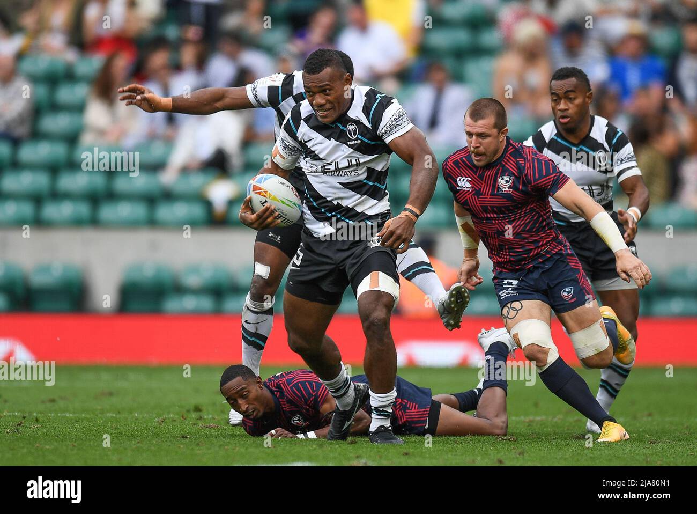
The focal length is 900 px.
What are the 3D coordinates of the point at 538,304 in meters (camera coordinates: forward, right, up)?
(6.44, 1.35, -0.34)

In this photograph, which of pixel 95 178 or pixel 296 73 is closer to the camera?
pixel 296 73

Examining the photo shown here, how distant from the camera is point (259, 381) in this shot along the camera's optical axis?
664 centimetres

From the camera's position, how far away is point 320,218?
6602 mm

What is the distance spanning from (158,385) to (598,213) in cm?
622

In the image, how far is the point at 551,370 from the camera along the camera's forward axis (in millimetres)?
6312

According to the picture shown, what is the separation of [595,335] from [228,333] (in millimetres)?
7208

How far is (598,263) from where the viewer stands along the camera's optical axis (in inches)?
304

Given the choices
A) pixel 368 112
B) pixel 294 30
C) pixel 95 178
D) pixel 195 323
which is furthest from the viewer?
pixel 294 30

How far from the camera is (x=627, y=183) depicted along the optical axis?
752 centimetres

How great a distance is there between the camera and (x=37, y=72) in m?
17.3

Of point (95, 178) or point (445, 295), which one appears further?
point (95, 178)

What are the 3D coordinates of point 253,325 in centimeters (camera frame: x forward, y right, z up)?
(755, -79, -57)

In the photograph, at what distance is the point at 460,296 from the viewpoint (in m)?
6.58

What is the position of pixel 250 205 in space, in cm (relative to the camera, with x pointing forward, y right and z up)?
(651, -70, 37)

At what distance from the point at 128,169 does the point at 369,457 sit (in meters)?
10.9

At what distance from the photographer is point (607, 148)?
751 centimetres

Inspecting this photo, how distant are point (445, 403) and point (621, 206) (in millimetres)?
8095

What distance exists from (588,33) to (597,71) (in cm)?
145

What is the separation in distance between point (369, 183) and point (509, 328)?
4.74ft

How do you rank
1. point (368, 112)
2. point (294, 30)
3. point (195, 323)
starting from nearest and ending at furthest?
1. point (368, 112)
2. point (195, 323)
3. point (294, 30)

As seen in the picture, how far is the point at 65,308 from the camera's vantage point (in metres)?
14.1

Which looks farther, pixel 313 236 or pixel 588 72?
pixel 588 72
